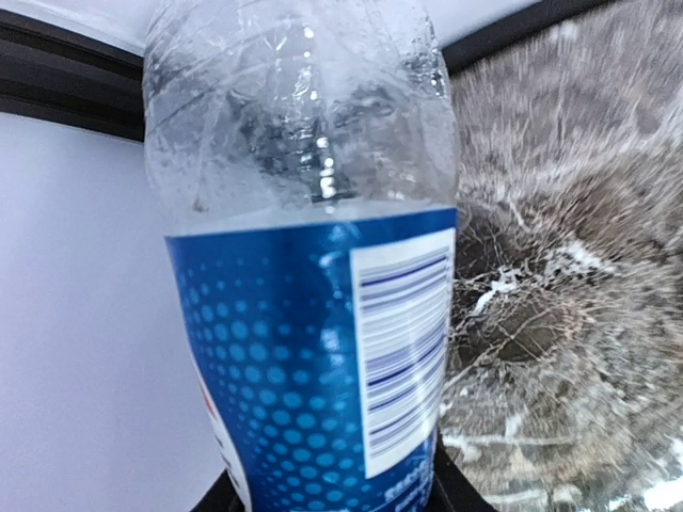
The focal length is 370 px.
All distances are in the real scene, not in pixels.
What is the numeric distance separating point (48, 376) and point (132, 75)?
0.419 feet

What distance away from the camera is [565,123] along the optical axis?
15.0 cm

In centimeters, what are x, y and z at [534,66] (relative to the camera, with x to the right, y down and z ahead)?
(10.7, -10.1, 15.6)

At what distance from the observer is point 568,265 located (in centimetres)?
15.1

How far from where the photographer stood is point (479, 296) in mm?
174

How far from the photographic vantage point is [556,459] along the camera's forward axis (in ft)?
0.48

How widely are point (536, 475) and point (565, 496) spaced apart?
2.4 cm

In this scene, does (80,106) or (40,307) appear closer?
(40,307)

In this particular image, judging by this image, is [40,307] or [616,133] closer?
[40,307]

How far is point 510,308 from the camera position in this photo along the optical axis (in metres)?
0.17

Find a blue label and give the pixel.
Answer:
[310, 352]

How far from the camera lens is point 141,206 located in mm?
146

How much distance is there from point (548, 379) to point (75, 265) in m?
0.21

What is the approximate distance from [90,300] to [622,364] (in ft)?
0.76

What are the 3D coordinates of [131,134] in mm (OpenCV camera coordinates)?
(-96, -58, 149)

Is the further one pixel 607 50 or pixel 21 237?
pixel 607 50

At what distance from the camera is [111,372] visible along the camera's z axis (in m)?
0.11

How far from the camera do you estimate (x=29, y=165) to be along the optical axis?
0.10 metres
